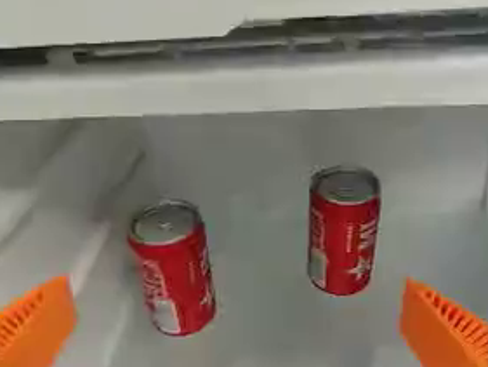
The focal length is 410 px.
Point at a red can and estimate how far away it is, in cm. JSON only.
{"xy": [342, 192], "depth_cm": 32.6}
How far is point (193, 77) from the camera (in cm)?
13.9
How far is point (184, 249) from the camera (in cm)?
29.5
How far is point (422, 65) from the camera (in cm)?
13.3
